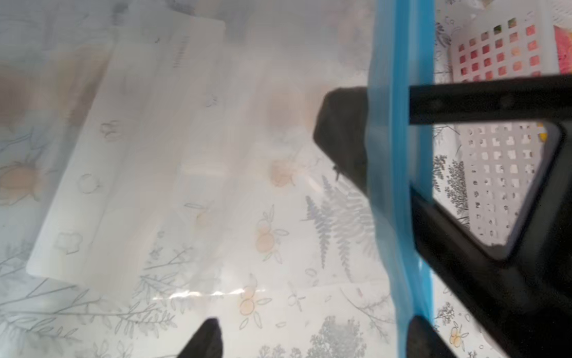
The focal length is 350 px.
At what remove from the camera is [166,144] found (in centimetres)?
20.2

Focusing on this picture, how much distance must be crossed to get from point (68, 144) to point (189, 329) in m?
0.114

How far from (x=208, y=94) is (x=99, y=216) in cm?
8.5

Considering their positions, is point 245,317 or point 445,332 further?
point 445,332

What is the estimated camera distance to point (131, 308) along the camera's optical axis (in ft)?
0.645

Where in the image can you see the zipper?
(398, 44)

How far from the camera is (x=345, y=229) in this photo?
0.857ft

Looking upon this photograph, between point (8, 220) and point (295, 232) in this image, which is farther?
point (295, 232)

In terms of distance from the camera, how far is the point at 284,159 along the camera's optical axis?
237 mm

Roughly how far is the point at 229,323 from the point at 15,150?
0.141 meters

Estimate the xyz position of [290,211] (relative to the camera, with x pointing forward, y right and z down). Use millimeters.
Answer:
(239, 4, 19)

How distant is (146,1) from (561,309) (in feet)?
0.724

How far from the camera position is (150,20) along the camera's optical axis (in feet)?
0.644

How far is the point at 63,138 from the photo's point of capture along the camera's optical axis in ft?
0.591

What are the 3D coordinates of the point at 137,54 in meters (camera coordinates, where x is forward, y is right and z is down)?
(0.194, -0.082, -0.066)

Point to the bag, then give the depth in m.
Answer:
(131, 97), 0.193 m

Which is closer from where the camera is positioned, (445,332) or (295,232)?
(295,232)

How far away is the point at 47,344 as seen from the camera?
0.594 ft

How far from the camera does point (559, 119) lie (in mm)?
67
